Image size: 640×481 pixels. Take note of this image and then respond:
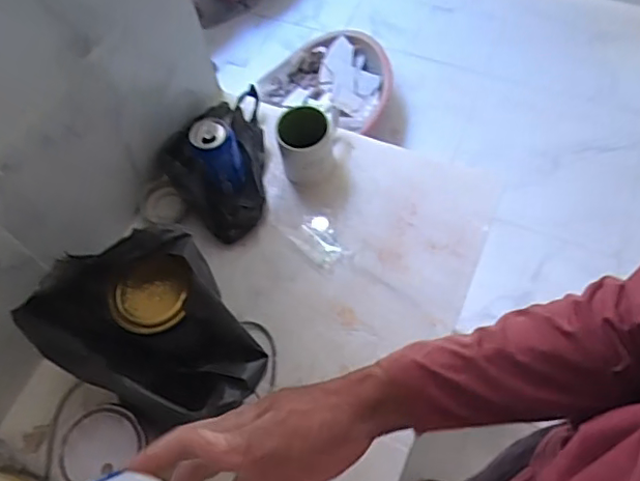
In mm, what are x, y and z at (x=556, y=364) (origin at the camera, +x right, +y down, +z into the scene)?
(166, 86, 416)

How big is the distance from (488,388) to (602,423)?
0.250ft

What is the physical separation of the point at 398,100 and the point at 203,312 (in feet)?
4.71

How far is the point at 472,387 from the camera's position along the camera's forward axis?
1.389ft

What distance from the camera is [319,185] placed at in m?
0.86

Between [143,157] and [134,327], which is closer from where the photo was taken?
[134,327]

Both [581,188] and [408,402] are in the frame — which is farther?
[581,188]

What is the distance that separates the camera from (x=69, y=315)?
2.309 ft

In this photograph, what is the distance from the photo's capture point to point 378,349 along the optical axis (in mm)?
793

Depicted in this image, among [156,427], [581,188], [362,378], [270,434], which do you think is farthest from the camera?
[581,188]

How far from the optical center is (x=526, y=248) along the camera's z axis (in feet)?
5.28

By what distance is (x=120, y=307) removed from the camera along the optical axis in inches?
27.68

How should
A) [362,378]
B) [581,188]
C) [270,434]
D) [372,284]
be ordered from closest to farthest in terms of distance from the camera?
[270,434] → [362,378] → [372,284] → [581,188]

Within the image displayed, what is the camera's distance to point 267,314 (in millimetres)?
824

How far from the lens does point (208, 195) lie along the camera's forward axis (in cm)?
83.2

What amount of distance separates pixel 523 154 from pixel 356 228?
3.457 feet

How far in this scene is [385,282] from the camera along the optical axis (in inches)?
32.47

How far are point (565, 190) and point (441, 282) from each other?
1053 millimetres

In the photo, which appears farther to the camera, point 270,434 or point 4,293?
point 4,293

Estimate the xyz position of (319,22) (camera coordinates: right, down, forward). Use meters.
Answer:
(-0.002, -0.782, 2.068)

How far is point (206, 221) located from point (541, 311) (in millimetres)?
535

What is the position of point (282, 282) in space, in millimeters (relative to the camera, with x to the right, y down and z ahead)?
(-55, 60, 843)

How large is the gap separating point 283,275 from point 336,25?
1.49 meters
